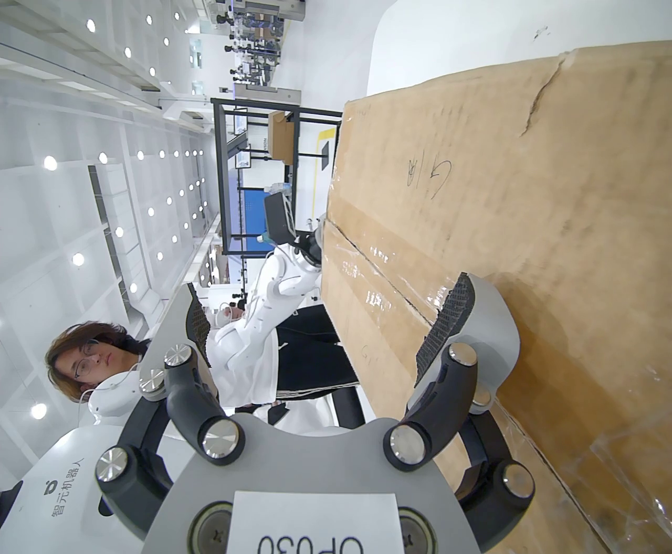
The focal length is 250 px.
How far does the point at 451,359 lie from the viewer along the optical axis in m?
0.076

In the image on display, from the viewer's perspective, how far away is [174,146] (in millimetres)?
5737

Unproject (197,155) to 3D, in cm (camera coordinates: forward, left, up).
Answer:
(588.2, 305.3, 262.6)

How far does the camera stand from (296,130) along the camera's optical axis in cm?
119.8

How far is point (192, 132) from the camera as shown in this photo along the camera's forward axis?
577.1cm

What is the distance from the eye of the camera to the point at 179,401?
67mm

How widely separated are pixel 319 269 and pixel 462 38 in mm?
378

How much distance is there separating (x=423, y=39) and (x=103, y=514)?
31.39 inches

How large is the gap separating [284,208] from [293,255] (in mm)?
123

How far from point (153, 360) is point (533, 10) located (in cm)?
39.0

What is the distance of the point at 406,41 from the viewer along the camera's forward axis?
40.1 cm

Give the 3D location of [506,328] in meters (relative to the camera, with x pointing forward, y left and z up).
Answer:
(0.082, -0.061, -0.021)

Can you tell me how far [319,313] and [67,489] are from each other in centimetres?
69.4

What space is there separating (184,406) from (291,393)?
0.821 metres

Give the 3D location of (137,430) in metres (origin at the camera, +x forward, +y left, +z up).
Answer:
(0.070, 0.055, -0.048)

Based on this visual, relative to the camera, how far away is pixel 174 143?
225.54 inches

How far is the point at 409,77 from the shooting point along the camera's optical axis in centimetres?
40.2

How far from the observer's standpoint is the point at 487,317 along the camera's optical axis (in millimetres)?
85
